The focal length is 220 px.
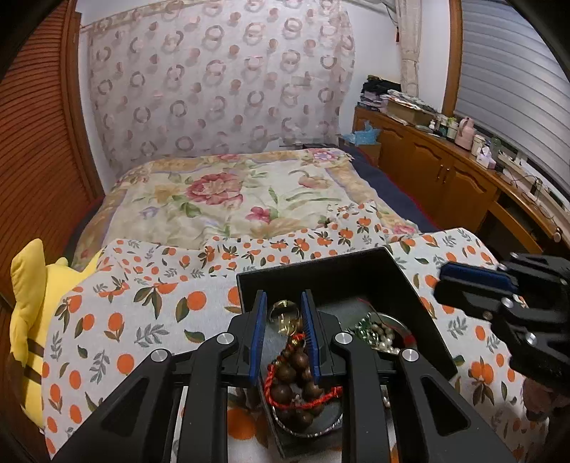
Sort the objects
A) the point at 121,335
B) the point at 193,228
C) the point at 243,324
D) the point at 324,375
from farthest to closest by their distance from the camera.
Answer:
the point at 193,228
the point at 121,335
the point at 243,324
the point at 324,375

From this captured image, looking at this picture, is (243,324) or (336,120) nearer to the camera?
(243,324)

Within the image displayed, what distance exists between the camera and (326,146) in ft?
6.11

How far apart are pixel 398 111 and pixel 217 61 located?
4.848ft

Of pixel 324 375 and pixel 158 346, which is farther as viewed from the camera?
pixel 158 346

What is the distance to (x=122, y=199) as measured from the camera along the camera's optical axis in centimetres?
75.3

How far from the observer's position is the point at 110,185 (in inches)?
61.29

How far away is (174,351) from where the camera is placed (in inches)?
6.18

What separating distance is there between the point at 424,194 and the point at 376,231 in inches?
42.49

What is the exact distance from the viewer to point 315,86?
60.99 inches

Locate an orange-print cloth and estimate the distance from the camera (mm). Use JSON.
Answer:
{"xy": [150, 313], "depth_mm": 179}

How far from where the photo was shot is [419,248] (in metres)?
0.27

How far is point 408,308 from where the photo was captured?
0.15 metres

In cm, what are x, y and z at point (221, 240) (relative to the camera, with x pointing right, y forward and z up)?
(-18.2, 61.0, 0.5)

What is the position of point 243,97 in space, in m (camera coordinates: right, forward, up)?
(-0.337, 1.502, 1.200)

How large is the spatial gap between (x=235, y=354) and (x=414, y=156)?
1.70m

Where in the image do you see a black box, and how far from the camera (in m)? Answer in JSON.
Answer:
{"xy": [321, 269], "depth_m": 0.170}

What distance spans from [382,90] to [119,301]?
2160mm

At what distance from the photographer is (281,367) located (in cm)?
13.4
